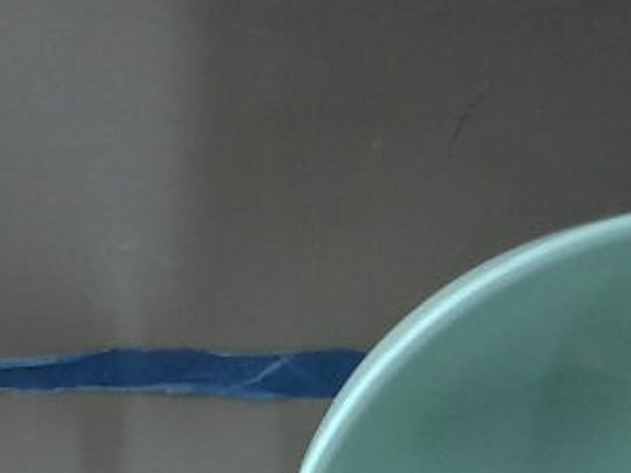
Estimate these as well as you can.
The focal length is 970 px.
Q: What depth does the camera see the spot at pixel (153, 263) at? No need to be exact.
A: 19 cm
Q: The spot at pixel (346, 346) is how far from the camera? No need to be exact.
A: 20 cm
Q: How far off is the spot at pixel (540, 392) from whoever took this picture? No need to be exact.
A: 19 cm
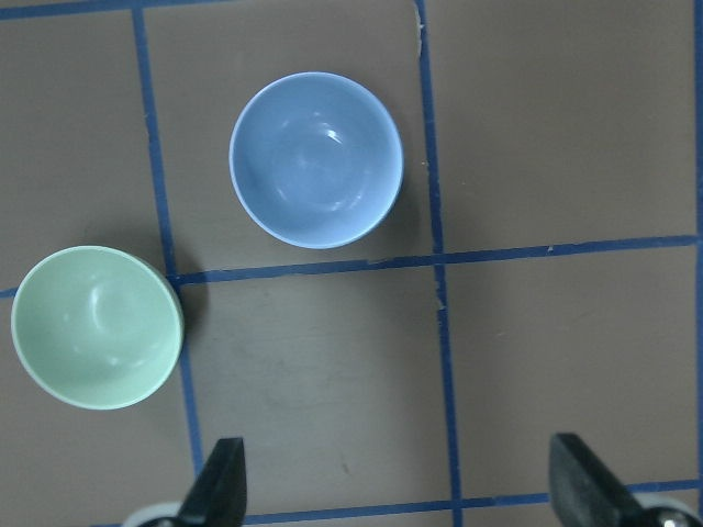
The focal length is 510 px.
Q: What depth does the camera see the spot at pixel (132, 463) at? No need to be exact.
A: 48 cm
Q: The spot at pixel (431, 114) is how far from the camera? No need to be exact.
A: 45 cm
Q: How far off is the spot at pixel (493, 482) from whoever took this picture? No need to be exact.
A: 49 cm
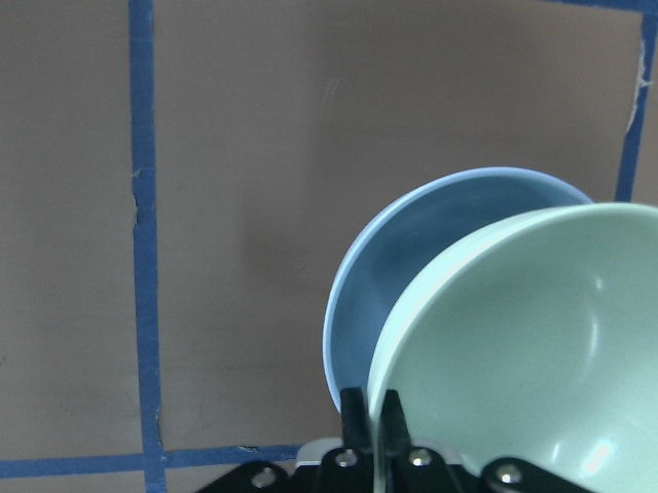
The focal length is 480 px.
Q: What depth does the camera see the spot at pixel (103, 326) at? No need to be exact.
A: 23 cm
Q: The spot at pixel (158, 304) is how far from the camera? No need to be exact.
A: 23 cm
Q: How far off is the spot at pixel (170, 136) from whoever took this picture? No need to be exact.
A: 21 cm
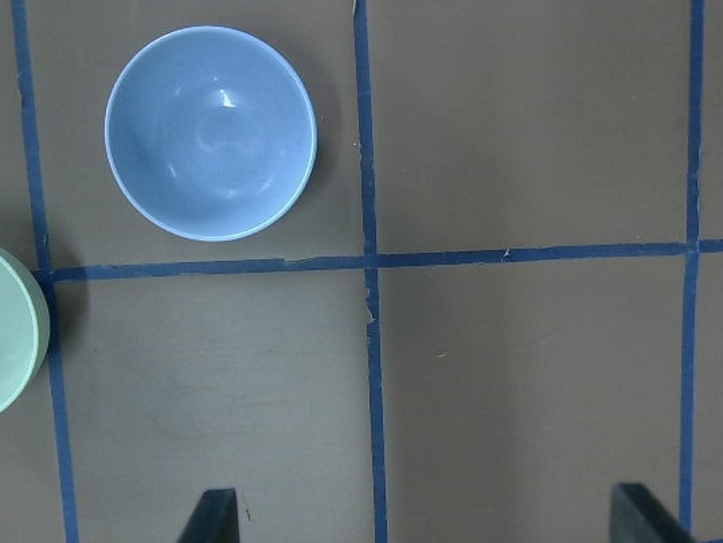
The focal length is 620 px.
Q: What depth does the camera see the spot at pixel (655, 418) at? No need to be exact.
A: 48 cm
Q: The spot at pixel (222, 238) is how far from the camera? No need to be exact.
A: 40 cm
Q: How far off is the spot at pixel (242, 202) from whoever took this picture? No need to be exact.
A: 44 cm
